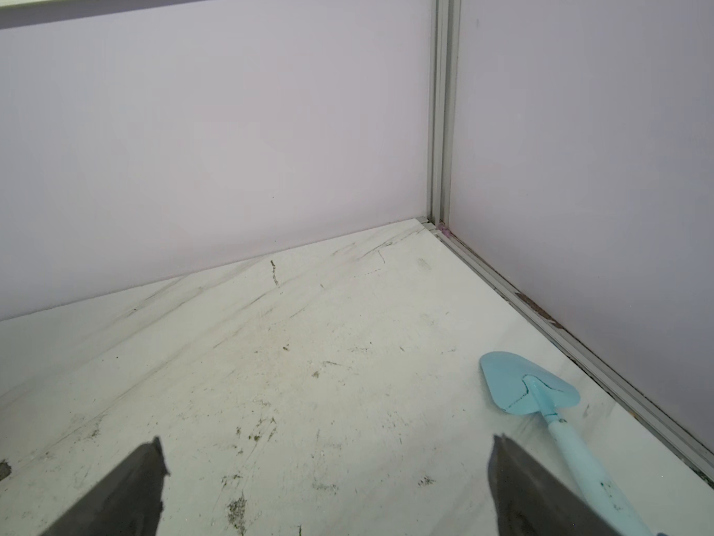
In camera coordinates, point x=457, y=61 has a depth of 21.9 in.
The range offset of point x=419, y=164 beyond point x=291, y=84 is 5.5 in.
By my estimate, point x=604, y=460 is 12.1 in from the camera.
The range from the camera to point x=664, y=175 is 13.3 in.
